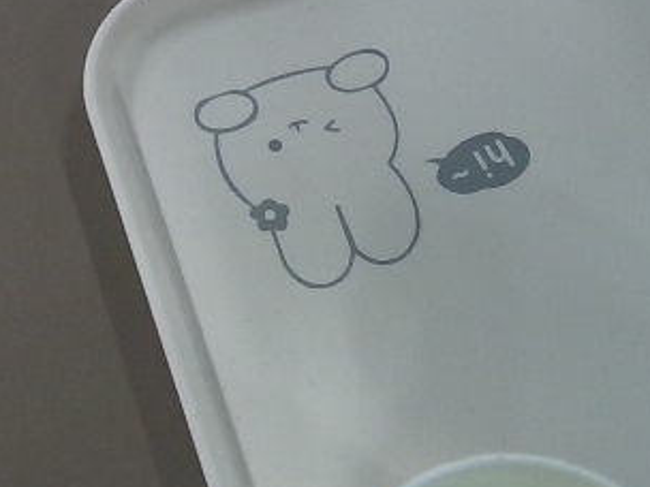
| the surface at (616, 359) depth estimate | 28.8 cm. |
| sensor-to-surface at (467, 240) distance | 28.9 cm. |
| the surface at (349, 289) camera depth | 28.1 cm. |
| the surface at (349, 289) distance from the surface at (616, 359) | 7.5 cm. |
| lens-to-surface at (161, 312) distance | 26.1 cm. |
